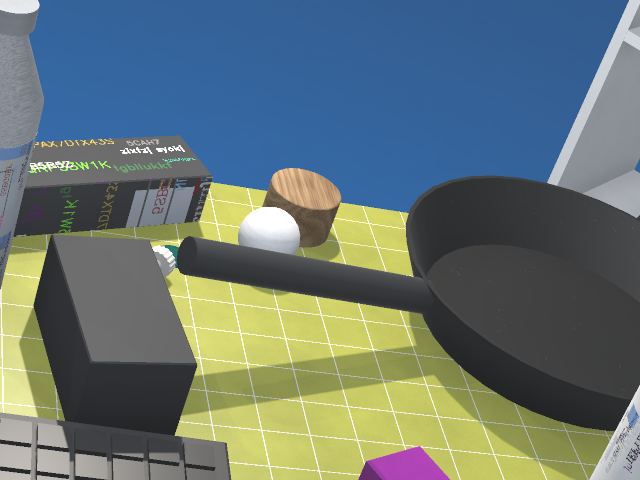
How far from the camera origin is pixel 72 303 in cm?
80.5

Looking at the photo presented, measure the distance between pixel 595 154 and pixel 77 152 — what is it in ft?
4.734

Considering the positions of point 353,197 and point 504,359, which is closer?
point 504,359

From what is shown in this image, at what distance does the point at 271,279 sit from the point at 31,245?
0.158 meters

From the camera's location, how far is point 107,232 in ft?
3.153

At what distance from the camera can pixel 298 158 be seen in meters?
2.829

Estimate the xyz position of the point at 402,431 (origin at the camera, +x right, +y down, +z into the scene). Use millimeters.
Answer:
(48, 111, 885)

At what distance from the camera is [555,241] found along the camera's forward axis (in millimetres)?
1097

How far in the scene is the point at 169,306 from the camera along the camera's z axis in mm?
827

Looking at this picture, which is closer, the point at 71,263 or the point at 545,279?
the point at 71,263

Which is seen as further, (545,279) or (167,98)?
(167,98)

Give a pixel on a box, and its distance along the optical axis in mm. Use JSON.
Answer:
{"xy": [113, 334], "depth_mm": 793}

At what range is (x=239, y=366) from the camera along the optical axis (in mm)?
889

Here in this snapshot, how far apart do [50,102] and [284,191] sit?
1796mm

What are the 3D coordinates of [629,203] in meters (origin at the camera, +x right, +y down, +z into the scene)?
(0.478, -0.056, 2.357)

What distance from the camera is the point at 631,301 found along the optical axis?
107.7 cm

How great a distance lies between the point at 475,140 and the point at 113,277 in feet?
7.628

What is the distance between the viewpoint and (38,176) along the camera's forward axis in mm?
921

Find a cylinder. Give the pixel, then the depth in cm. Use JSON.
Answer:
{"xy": [305, 202], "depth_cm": 100.0}
